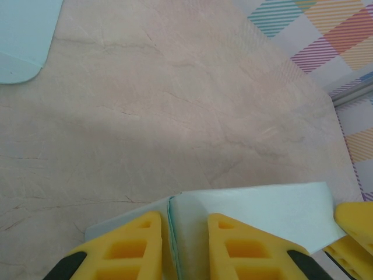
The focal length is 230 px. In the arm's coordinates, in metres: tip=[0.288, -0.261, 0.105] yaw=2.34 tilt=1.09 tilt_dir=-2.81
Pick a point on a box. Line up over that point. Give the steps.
Box: at (262, 210)
Going straight down, the gripper lands at: (99, 241)
Offset right in the image ≈ 0.044 m
Offset up in the image ≈ 0.009 m
Image right, in the arm's axes = (cos(yaw), sin(yaw)) = (cos(2.34), sin(2.34)) = (-0.696, 0.718)
Image up, in the arm's axes = (-sin(yaw), cos(yaw)) = (-0.718, -0.696)
Move = offset right · image right + offset up · image up = 0.044 · (-0.696, 0.718) + 0.009 · (-0.718, -0.696) = (-0.037, 0.025) m
New position = tip + move = (0.288, -0.261) + (-0.037, 0.025) = (0.251, -0.236) m
Distance to move = √((-0.037)² + 0.025²) = 0.045 m
Lined up before the move (within 0.02 m)? 0.045 ≥ 0.02, so no
